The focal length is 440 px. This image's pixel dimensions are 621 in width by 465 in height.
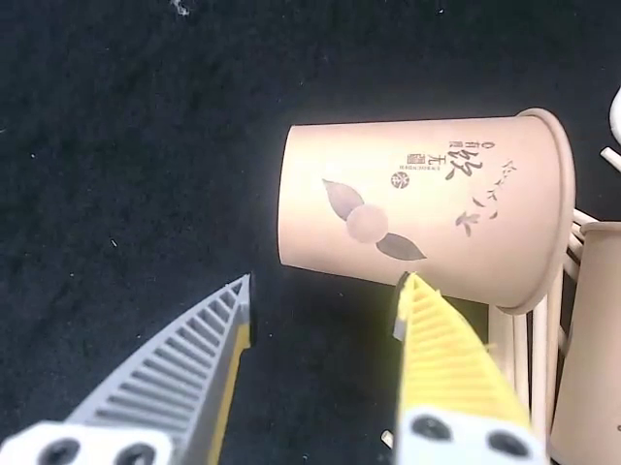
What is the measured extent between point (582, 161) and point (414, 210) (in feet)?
0.402

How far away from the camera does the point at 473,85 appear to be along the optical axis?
208 millimetres

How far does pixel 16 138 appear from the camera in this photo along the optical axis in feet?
0.654

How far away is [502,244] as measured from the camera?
12.8 cm

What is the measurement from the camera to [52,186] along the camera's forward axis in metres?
0.196

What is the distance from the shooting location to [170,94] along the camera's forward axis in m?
0.204

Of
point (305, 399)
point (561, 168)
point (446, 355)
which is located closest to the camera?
point (446, 355)

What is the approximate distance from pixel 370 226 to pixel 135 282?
4.32 inches

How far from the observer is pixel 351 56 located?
0.685ft

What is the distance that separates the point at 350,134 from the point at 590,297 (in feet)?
0.370

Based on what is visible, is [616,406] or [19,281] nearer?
[616,406]

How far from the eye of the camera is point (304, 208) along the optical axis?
0.462 feet

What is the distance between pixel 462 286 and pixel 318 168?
0.059m

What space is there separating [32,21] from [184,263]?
0.455ft

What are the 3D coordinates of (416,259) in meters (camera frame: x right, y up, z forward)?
(0.037, -0.010, 0.138)

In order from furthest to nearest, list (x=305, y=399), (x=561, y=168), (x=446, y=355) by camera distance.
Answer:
(x=305, y=399) > (x=561, y=168) > (x=446, y=355)

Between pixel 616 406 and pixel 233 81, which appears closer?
pixel 616 406

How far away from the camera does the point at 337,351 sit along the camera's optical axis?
189mm

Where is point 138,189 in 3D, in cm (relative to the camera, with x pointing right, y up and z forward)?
(-7.2, 1.7, 19.7)

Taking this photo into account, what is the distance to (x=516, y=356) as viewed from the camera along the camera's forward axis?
0.619ft

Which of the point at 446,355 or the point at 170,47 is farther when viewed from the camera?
the point at 170,47

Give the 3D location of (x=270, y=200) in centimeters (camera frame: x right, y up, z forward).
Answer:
(-1.3, 1.2, 19.8)
